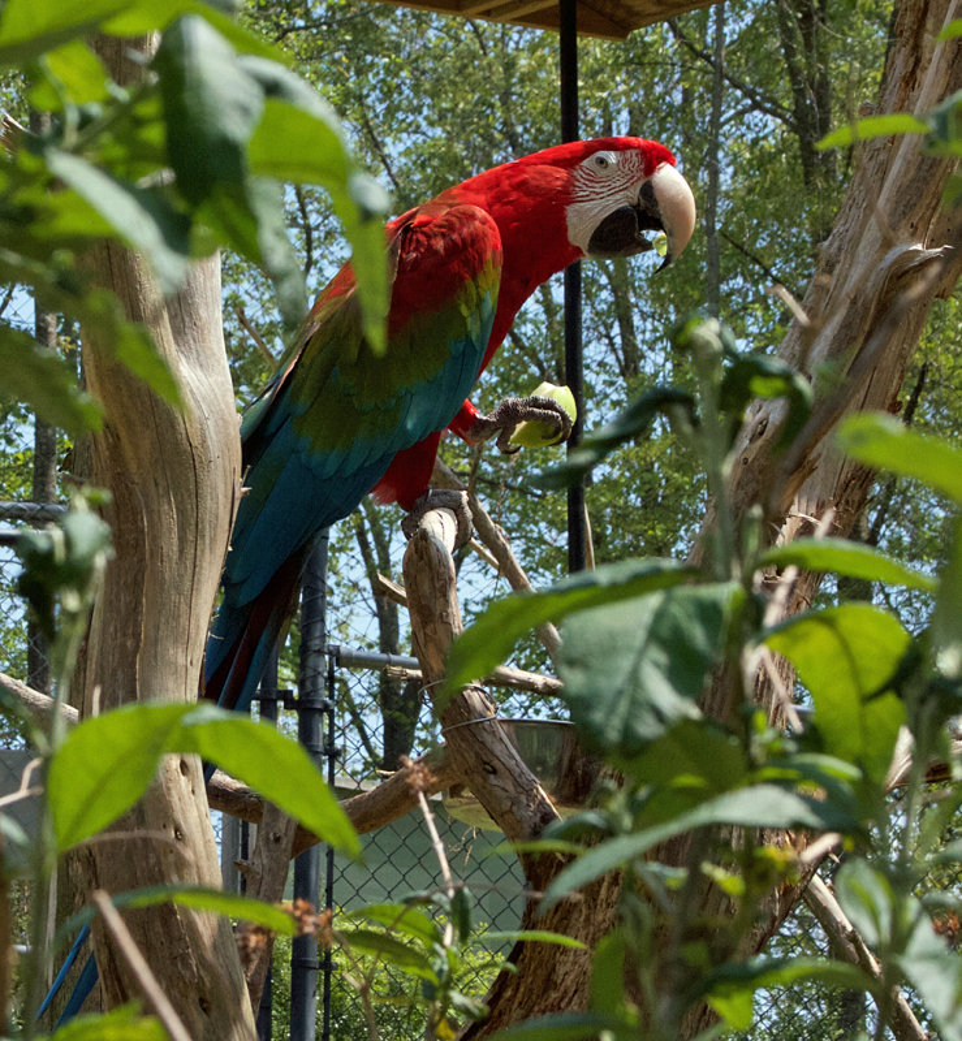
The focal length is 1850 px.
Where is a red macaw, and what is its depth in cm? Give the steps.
Position in the image: (423, 363)
Endpoints: (205, 691), (618, 137)
Span in the image = √((618 - 205)² + (691 - 137)²) = 691 px
True span ≈ 57.5 cm
Distance = focal length × true span / span in the image = 1850 × 57.5 / 691 = 153.9 cm
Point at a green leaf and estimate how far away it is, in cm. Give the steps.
Position in the image: (703, 816)
Endpoints: (547, 889), (838, 808)
Span in the image = √((838 - 547)² + (889 - 808)²) = 302 px
True span ≈ 10.9 cm
Distance = focal length × true span / span in the image = 1850 × 10.9 / 302 = 66.8 cm
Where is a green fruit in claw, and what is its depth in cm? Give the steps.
Position in the image: (544, 428)
Endpoints: (525, 446), (568, 388)
Span in the image = √((568 - 525)² + (446 - 388)²) = 72 px
True span ≈ 5.8 cm
Distance = focal length × true span / span in the image = 1850 × 5.8 / 72 = 149.0 cm
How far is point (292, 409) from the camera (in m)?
1.49
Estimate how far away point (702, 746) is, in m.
0.69
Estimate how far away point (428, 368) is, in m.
1.53
